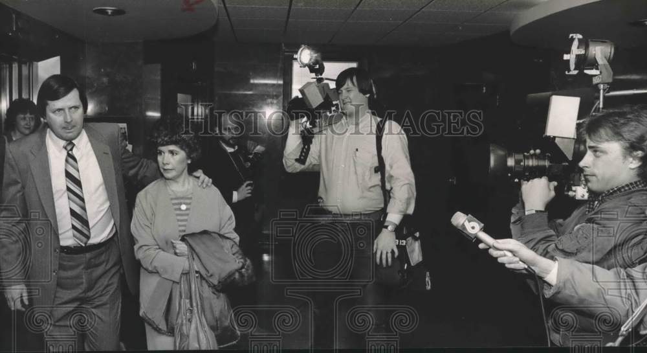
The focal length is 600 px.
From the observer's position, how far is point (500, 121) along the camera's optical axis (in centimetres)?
343

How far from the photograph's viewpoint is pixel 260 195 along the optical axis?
341 centimetres

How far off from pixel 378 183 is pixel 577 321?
1208mm

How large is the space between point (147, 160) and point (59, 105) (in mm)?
505

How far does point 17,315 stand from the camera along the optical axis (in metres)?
3.07

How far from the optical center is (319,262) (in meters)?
3.36

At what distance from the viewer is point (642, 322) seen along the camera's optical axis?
2.74 metres

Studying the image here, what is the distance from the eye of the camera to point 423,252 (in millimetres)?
3451

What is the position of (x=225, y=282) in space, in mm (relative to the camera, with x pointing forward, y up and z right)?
(3191, -560, -521)

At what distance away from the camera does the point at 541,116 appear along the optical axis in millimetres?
3346

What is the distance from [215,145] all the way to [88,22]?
903 millimetres

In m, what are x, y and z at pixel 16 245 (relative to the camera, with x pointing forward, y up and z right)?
(3.05, -0.35, -1.56)

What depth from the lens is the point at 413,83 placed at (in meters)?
3.49

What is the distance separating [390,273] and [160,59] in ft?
5.58

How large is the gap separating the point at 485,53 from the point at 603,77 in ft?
2.24

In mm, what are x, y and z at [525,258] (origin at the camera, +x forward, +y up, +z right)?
(2445, -334, 823)

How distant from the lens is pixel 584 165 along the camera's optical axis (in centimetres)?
284

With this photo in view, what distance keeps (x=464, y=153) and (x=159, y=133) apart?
171 centimetres
